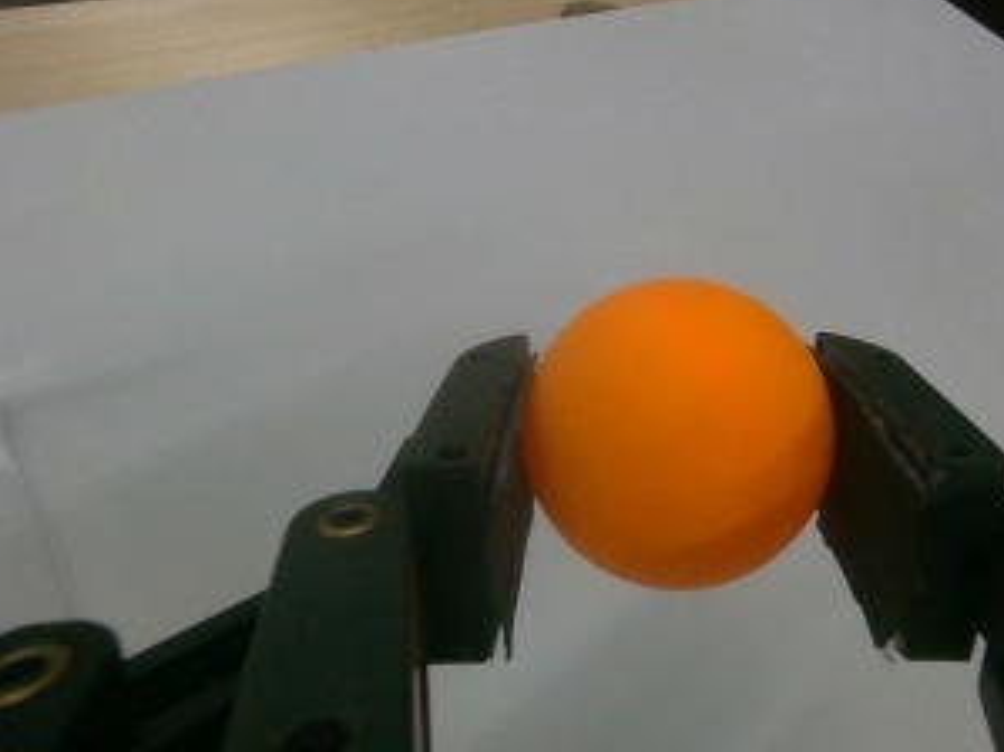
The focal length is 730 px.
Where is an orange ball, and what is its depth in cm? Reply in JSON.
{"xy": [676, 428], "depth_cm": 7.1}
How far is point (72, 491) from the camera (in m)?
0.181
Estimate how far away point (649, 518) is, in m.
0.073
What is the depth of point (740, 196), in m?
0.317
